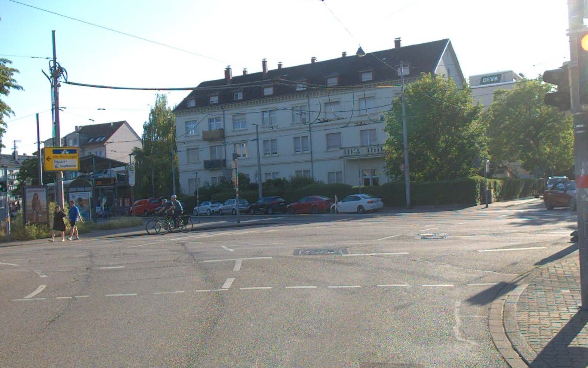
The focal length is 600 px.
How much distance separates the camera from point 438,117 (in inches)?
1924

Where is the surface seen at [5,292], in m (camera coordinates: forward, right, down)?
(10.31, -4.92, 1.76)

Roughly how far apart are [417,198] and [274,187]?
18348 mm

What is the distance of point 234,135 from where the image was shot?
254ft

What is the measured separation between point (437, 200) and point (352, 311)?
1473 inches

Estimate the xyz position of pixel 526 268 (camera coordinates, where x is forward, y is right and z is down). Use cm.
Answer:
(1048, 412, 142)

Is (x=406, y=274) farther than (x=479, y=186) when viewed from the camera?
No

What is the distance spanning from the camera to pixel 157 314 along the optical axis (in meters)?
7.62

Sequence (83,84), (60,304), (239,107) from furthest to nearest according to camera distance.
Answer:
(239,107)
(83,84)
(60,304)

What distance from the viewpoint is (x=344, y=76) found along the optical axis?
71395 millimetres

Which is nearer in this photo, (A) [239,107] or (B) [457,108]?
(B) [457,108]

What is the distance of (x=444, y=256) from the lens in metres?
12.4

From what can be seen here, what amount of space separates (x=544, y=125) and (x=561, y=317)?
244ft

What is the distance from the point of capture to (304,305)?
7857mm

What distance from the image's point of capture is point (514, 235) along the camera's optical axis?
16386 mm

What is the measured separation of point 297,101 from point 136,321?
66328mm

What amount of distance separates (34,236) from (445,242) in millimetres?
23322

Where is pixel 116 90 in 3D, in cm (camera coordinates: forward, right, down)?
(3178, -937, -469)

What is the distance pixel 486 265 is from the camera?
36.3ft

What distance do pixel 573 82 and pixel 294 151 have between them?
6606 centimetres

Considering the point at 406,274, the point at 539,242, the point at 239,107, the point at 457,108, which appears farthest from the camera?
the point at 239,107

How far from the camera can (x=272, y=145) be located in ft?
246

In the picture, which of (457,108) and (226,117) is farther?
(226,117)
